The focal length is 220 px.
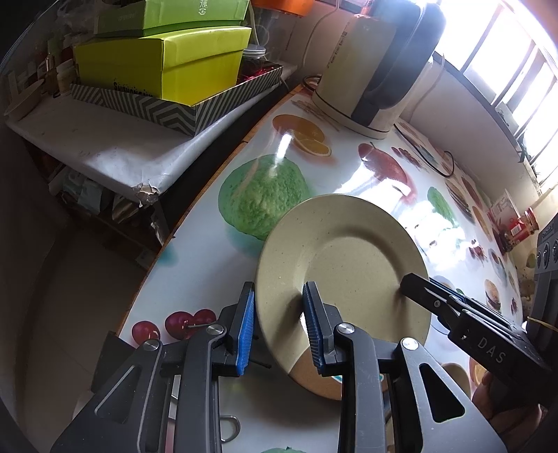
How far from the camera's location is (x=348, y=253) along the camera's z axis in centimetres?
14.7

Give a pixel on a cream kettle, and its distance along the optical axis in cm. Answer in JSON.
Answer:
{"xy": [377, 63], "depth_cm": 18.2}

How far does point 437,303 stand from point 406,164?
0.247m

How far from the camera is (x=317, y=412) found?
0.102m

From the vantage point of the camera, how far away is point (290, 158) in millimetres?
201

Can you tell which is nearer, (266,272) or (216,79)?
(266,272)

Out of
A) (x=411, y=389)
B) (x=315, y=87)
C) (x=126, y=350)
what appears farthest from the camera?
(x=315, y=87)

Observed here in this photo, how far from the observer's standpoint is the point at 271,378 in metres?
0.109

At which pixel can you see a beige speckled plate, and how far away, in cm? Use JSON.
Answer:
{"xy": [349, 251], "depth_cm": 14.8}

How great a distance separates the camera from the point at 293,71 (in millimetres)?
391

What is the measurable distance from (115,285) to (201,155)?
2.219 ft

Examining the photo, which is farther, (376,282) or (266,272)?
(376,282)

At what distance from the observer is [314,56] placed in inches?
14.57

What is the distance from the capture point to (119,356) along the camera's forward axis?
3.41 inches

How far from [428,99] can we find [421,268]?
0.496 m

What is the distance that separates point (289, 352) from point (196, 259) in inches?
3.21

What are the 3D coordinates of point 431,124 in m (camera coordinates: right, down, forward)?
(0.410, -0.290, 0.405)

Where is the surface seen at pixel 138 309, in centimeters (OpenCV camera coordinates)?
(-8.6, 4.7, 10.7)

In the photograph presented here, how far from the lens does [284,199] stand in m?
0.174
